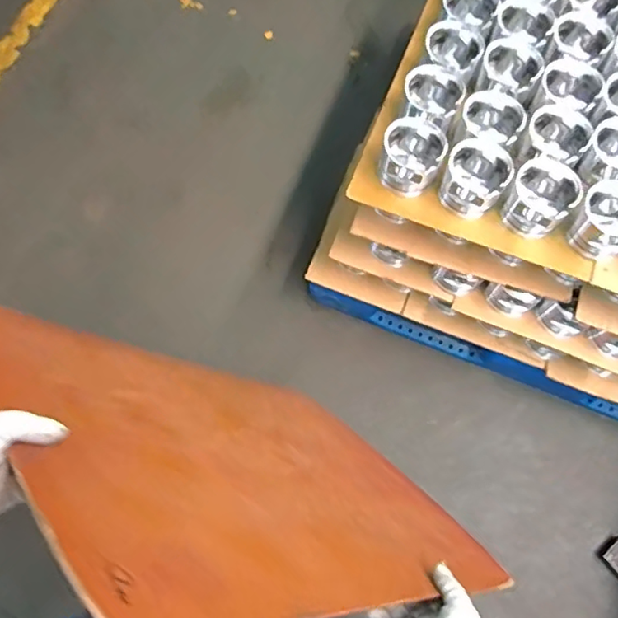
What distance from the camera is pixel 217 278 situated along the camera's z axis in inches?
60.45

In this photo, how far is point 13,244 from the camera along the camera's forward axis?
1545mm

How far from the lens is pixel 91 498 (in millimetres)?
424

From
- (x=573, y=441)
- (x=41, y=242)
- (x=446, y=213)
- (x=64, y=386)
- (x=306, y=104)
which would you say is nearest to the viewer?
(x=64, y=386)

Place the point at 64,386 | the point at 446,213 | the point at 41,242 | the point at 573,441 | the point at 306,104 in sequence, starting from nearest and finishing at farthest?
the point at 64,386 → the point at 446,213 → the point at 573,441 → the point at 41,242 → the point at 306,104

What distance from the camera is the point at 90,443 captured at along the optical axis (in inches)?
19.43

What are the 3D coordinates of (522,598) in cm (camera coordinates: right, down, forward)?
(49.1, 66.5, 126.5)

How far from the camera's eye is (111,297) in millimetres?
1508

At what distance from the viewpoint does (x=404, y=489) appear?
0.889 m

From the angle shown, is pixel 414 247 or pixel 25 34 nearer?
pixel 414 247

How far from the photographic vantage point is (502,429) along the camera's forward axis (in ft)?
4.564

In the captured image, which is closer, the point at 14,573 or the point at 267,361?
the point at 14,573

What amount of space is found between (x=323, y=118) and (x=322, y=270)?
659 millimetres

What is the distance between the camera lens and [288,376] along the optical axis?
1.452 metres

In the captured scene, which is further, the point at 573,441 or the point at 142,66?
the point at 142,66

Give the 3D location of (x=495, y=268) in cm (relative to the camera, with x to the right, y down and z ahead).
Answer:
(39.1, -8.5, 115.4)

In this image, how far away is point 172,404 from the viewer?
695 mm

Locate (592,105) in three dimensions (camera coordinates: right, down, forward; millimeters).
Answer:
(538, -388, 1048)

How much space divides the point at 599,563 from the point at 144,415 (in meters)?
1.175

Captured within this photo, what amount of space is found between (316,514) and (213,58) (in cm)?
161.5

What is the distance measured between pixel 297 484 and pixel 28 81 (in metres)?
1.662

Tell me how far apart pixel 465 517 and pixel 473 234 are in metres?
0.716

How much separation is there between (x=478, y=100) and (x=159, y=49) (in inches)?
47.08
